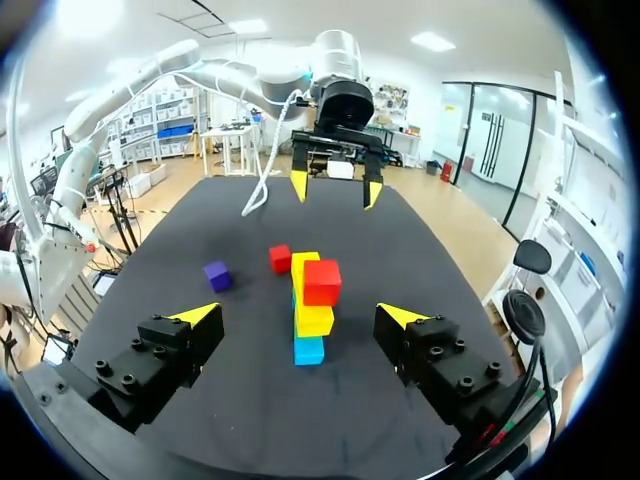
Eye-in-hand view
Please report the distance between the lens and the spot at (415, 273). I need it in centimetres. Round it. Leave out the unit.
35

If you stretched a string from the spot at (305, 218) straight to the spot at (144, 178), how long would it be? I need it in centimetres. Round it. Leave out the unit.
293

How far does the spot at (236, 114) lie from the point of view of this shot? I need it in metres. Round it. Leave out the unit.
3.47

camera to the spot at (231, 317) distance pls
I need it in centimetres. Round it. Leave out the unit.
25

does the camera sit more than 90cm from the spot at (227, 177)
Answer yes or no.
No

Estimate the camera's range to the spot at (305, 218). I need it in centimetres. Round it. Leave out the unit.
48

